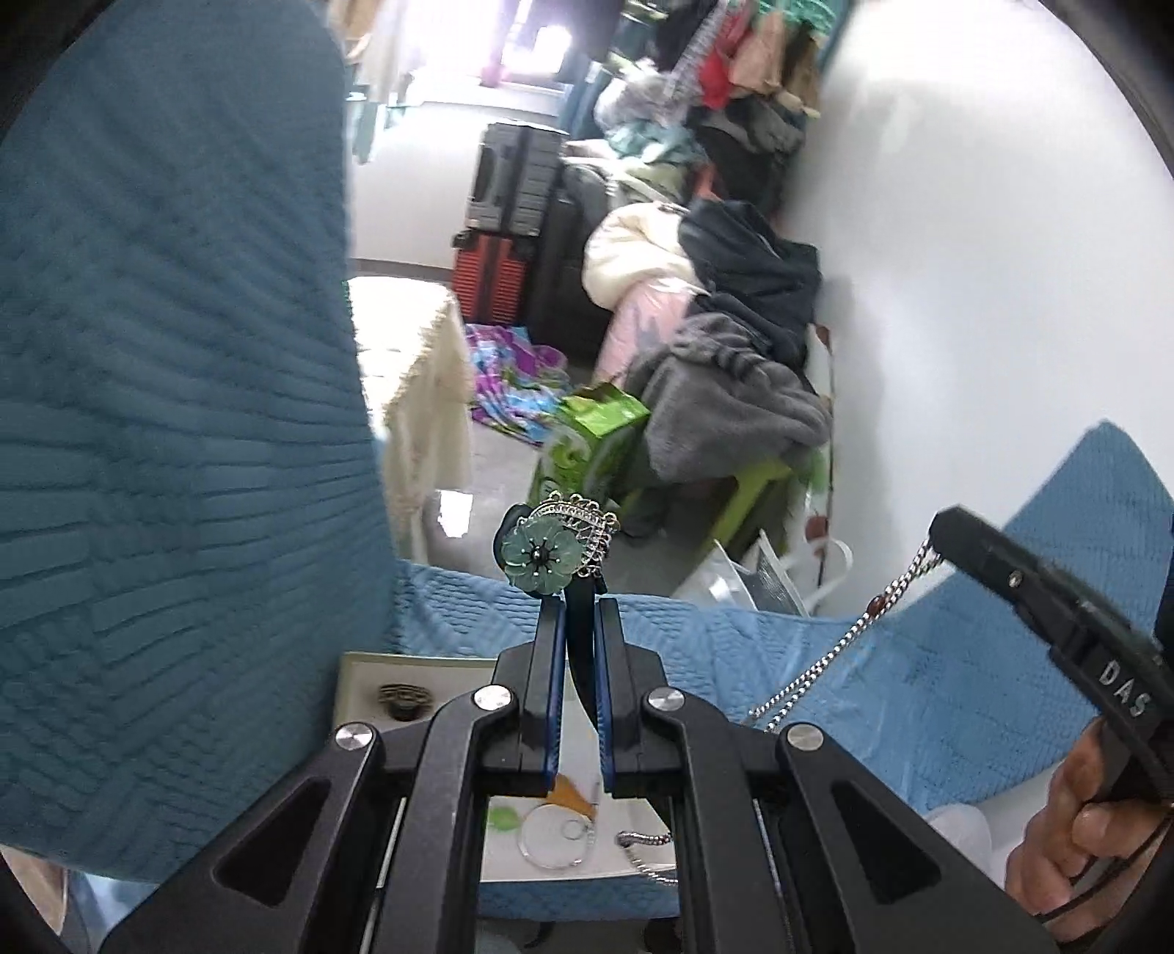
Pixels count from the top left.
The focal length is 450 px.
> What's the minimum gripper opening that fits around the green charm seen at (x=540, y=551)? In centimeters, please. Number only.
2.2
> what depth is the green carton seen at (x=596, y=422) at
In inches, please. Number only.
33.3
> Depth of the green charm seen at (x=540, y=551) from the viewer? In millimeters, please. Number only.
126
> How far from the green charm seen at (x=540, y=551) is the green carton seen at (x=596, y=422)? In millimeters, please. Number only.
736
